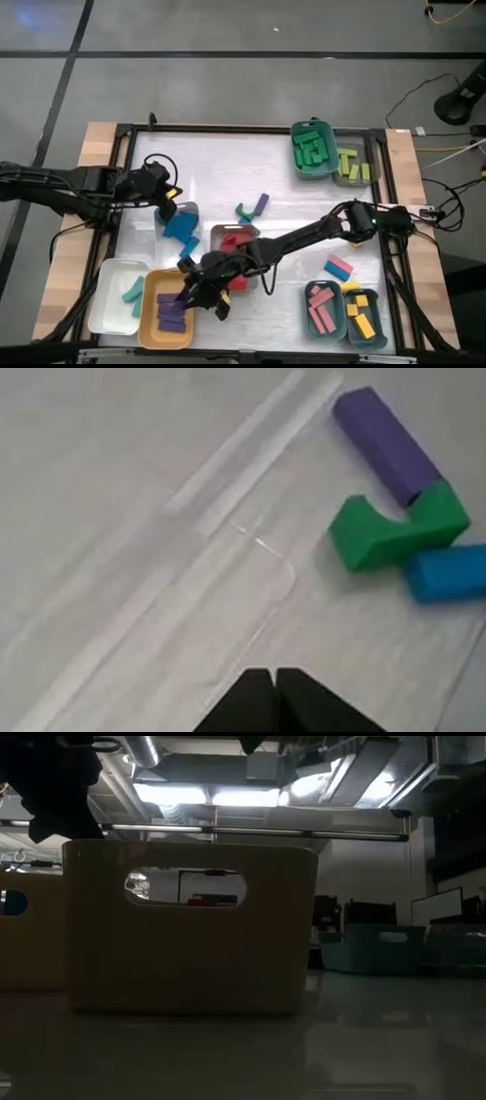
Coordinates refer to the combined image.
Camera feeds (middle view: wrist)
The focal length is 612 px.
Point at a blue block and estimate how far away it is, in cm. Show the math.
Position in the image: (473, 566)
Edge pixels: (471, 544), (477, 596)
Size in pixels = √((477 − 471)² + (596 − 544)²) = 52 px
Actual size ≈ 2.9 cm
Distance from the camera = focal length × actual size / size in pixels = 612 × 2.9 / 52 = 34.1 cm
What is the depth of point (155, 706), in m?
0.28
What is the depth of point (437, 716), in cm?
29.8
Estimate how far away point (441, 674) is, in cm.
30.9
